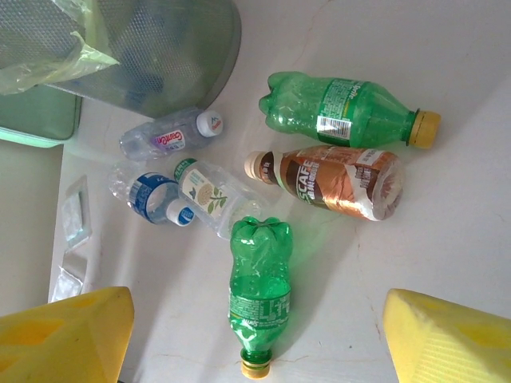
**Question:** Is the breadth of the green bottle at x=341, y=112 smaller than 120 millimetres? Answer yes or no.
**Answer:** yes

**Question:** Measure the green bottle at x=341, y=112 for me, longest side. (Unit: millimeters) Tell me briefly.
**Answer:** At its longest, the green bottle at x=341, y=112 measures roughly 159 millimetres.

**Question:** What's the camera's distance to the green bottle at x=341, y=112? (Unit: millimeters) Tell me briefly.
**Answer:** The camera is separated from the green bottle at x=341, y=112 by 266 millimetres.

